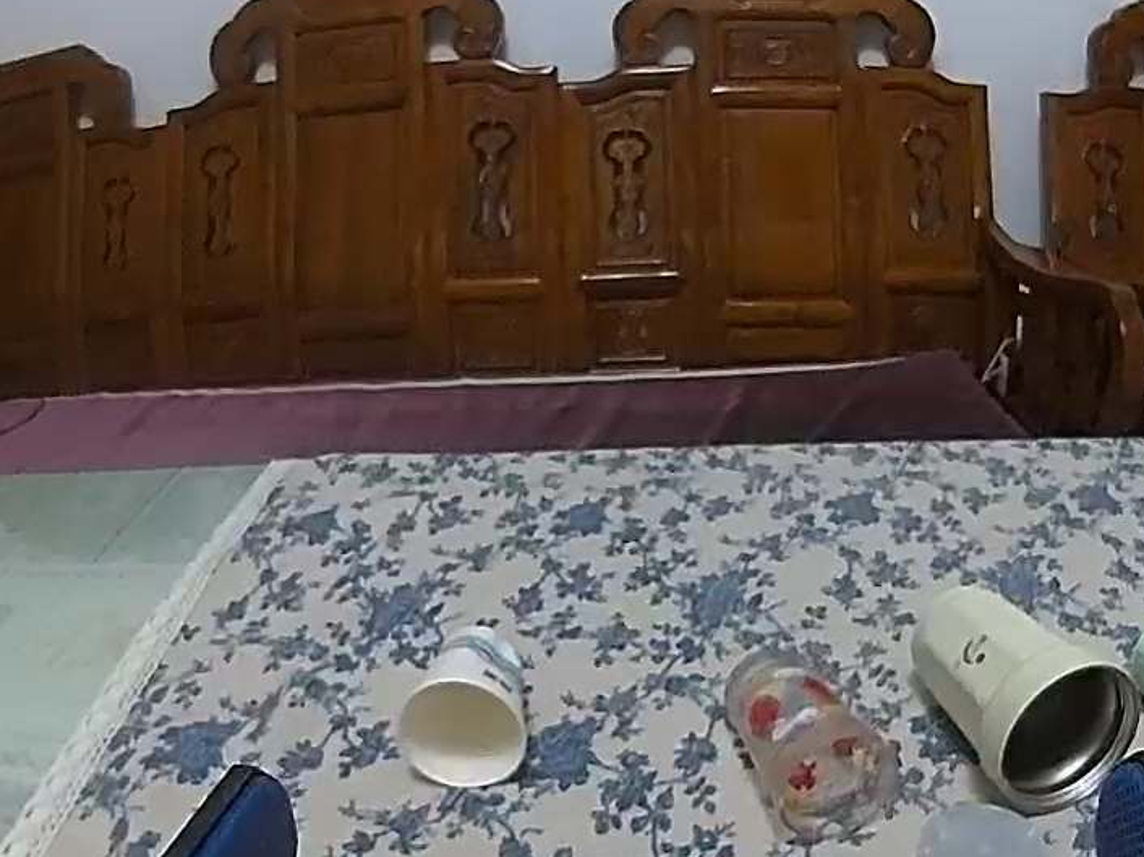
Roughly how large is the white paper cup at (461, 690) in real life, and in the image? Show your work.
Real size ≈ 9.1 cm
Edge pixels: (461, 629), (461, 786)
Size in pixels = 786 - 629 = 157 px
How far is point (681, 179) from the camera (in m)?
1.55
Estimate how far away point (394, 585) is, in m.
0.73
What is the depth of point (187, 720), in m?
0.57
